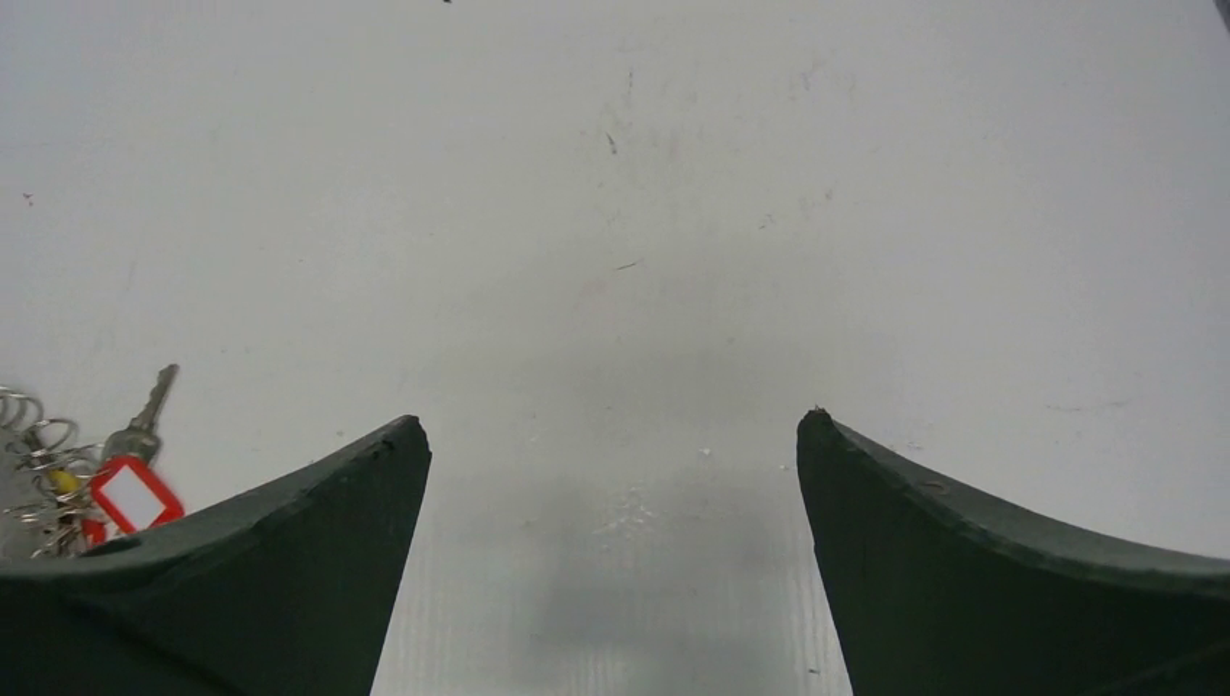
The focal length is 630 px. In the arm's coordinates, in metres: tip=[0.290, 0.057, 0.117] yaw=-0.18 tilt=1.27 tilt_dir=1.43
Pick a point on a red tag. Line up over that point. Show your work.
Red tag: pixel (134, 496)
Spot straight below the gripper: (647, 498)
Error right in the picture ≈ -0.221 m
Error up in the picture ≈ 0.003 m
Picture right, in the arm's axes = (cos(yaw), sin(yaw)) = (cos(-0.18), sin(-0.18)) = (0.984, -0.179)
Picture up, in the arm's axes = (-sin(yaw), cos(yaw)) = (0.179, 0.984)
Move = error right × picture right + error up × picture up = -0.221 × (0.984, -0.179) + 0.003 × (0.179, 0.984) = (-0.217, 0.043) m
Goal = tip + move = (0.290, 0.057) + (-0.217, 0.043) = (0.073, 0.100) m
Length of the move = √((-0.217)² + 0.043²) = 0.221 m
Lined up before the move (within 0.02 m)? 0.221 ≥ 0.02, so no
